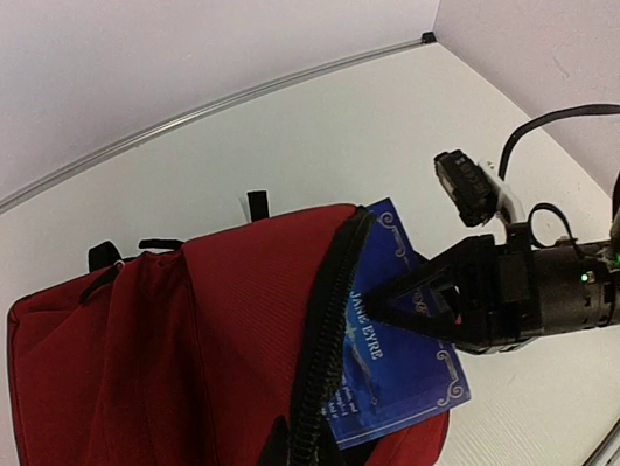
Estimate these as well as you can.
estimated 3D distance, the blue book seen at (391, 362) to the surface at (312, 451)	17.1 cm
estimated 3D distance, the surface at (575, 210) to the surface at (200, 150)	58.3 cm
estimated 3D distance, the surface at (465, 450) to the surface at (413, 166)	38.2 cm
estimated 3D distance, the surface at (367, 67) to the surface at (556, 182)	39.2 cm
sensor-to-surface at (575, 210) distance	52.5 cm
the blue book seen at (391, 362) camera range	23.2 cm
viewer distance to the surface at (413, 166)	55.7 cm
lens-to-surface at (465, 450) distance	35.5 cm
